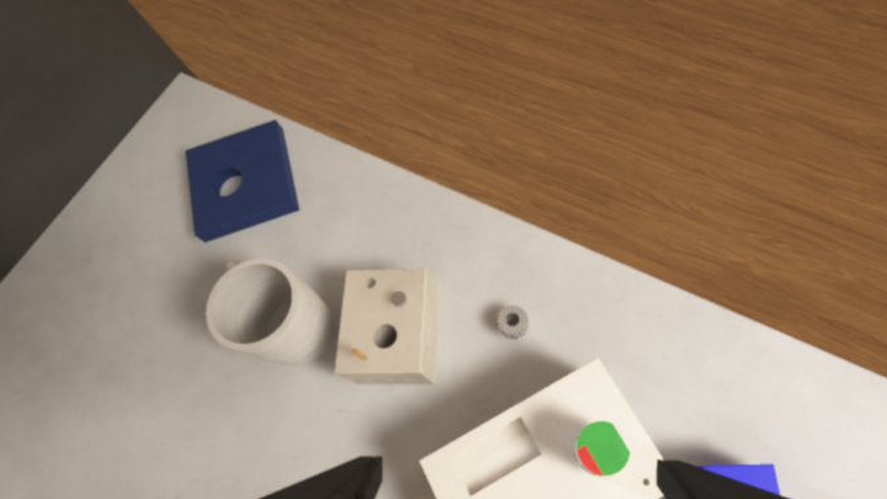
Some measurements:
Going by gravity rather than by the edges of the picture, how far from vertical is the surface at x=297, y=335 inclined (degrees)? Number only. 1
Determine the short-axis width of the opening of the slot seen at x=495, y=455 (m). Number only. 0.03
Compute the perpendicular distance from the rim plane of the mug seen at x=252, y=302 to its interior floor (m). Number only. 0.08
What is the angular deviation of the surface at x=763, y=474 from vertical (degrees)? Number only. 90
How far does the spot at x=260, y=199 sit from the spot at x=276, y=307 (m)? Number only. 0.12
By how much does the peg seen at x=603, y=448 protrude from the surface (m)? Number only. 0.04
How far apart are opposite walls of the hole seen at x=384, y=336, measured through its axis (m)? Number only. 0.02
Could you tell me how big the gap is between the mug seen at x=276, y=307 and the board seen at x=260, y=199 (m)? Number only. 0.07
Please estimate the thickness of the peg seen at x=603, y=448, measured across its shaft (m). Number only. 0.03
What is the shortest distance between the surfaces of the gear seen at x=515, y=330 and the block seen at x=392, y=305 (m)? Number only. 0.06
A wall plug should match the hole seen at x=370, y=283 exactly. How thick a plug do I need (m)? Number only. 0.01
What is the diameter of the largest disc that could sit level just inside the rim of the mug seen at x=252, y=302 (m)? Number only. 0.07
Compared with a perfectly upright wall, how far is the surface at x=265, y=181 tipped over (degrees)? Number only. 90
